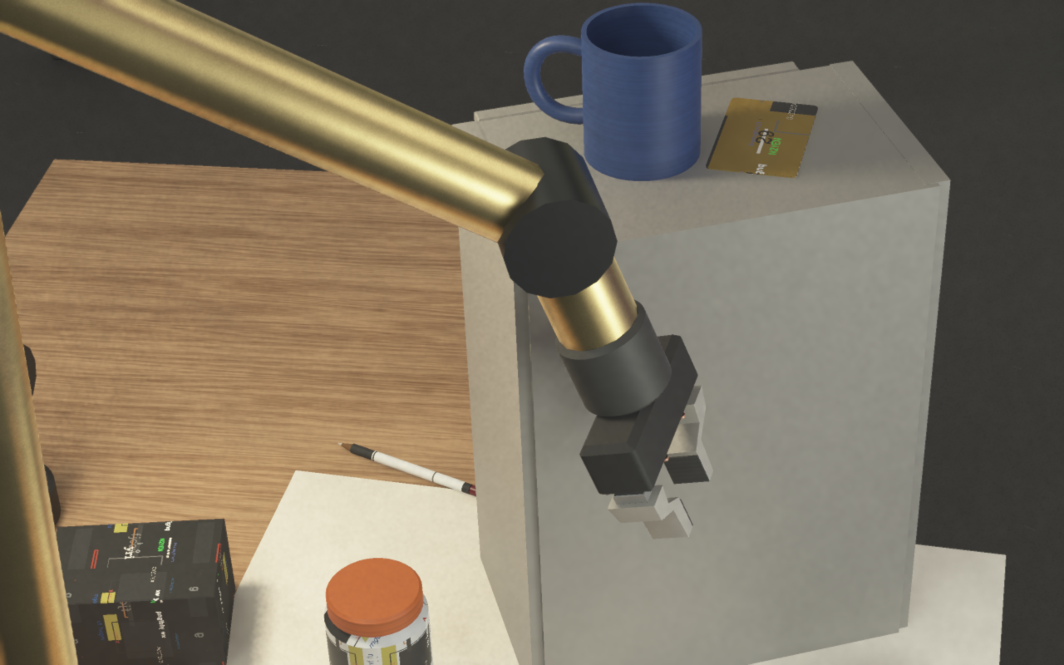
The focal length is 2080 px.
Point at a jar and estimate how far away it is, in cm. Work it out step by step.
Location: (377, 615)
Edges: (324, 611), (428, 611)
Apparent size = 428 - 324 = 104 px
True size: about 6.6 cm
Depth = focal length * true size / apparent size = 2080 * 6.6 / 104 = 132.0 cm
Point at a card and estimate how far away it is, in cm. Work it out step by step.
Location: (762, 137)
Edges: (718, 132), (806, 142)
Apparent size = sqrt((806 - 718)^2 + (142 - 132)^2) = 89 px
True size: about 5.3 cm
Depth = focal length * true size / apparent size = 2080 * 5.3 / 89 = 123.9 cm
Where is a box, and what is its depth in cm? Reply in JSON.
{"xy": [149, 592], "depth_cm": 137.1}
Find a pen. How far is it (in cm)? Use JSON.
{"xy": [411, 468], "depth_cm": 155.7}
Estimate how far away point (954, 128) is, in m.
3.37
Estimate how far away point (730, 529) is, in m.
1.31
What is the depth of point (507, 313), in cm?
120.4
